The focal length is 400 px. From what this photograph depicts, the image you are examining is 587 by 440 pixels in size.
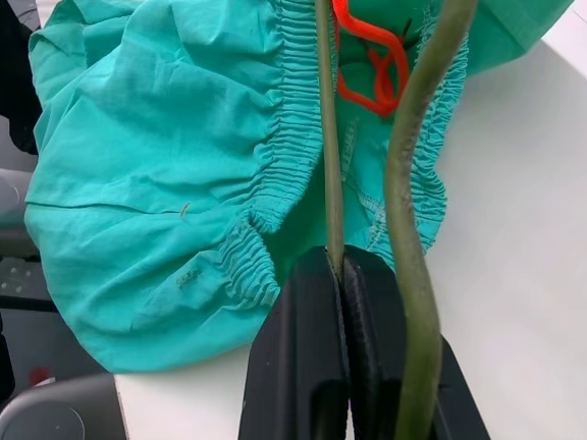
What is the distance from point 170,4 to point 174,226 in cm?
8.9

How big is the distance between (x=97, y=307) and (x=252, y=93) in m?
0.10

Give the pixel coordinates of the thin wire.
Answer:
[329,159]

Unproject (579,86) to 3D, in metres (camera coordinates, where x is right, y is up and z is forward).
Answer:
(0.187, 0.088, 0.260)

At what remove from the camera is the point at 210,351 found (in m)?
0.15

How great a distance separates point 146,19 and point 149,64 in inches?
0.79

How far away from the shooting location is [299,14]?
0.14 metres

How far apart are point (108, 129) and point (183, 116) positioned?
3.6 cm

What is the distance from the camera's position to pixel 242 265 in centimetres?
13.9

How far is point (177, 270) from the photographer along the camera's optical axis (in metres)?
0.15

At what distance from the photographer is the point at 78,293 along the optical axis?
0.15 metres

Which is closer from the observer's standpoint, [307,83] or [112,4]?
[307,83]

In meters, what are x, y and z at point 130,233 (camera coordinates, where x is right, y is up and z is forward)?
(-0.060, -0.005, 0.148)

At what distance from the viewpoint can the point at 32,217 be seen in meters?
0.17

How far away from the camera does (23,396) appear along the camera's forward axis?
291mm

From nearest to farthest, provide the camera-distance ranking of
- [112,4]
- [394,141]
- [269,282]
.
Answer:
[394,141] < [269,282] < [112,4]

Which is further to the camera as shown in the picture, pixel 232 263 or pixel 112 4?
pixel 112 4

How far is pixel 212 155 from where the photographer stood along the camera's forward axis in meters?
0.15
